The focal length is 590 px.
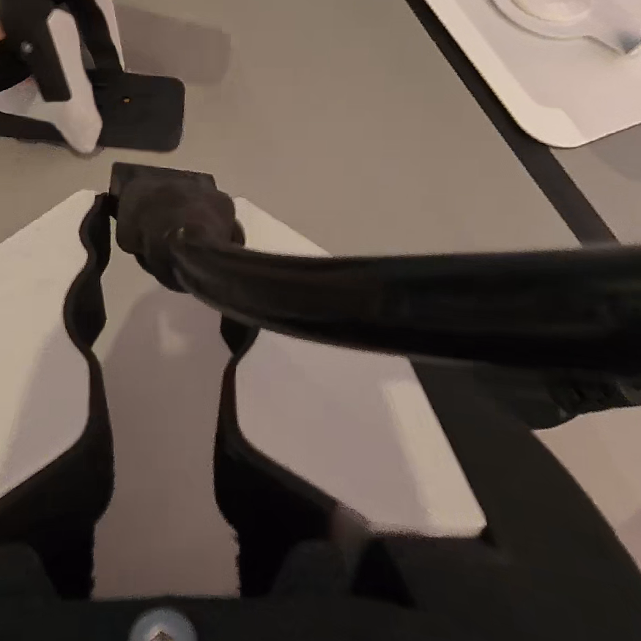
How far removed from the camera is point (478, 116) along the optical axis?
0.401m

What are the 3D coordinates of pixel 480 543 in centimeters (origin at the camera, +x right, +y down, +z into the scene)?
(1.5, 2.2, 7.2)

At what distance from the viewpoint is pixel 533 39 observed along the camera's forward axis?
16.94 inches

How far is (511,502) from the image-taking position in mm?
77

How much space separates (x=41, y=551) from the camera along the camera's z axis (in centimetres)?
7.1

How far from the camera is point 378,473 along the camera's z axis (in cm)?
7.6

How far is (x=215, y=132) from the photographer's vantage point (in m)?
0.343

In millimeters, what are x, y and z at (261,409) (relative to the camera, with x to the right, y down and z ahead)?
(-9, 11, 80)

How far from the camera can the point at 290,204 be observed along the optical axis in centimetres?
34.4

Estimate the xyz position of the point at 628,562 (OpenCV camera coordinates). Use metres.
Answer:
(0.029, 0.023, 0.074)

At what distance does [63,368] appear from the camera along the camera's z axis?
0.258ft

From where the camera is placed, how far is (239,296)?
69mm
